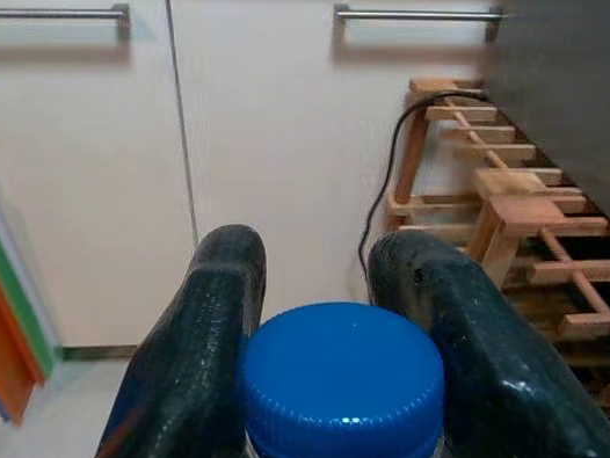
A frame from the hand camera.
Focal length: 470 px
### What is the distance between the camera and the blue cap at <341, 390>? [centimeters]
6.1 cm

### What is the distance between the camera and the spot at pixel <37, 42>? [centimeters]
53.2 cm

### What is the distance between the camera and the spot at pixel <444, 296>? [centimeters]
7.2 cm

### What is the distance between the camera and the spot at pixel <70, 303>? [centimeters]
85.9 cm

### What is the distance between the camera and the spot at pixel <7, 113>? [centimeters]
58.9 cm

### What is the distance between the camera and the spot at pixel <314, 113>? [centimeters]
62.1 cm

